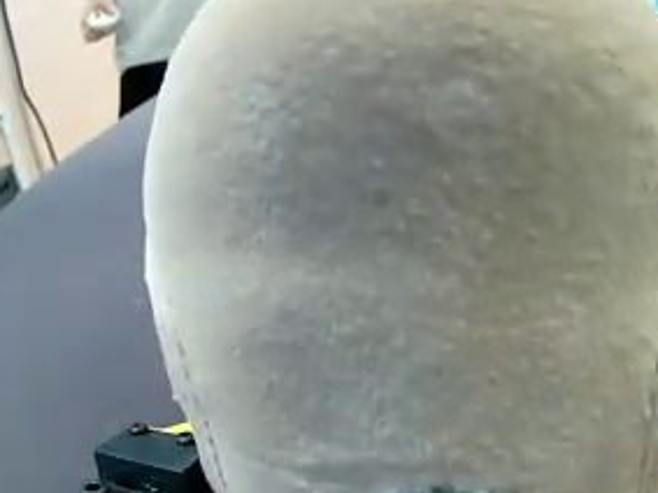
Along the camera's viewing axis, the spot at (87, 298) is 22.8 cm out.
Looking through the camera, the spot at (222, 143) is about 5.2 cm away.
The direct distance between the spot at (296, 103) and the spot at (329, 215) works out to 1.2 cm.
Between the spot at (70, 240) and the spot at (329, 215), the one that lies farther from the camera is the spot at (70, 240).
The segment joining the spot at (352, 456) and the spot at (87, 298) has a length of 21.8 cm.
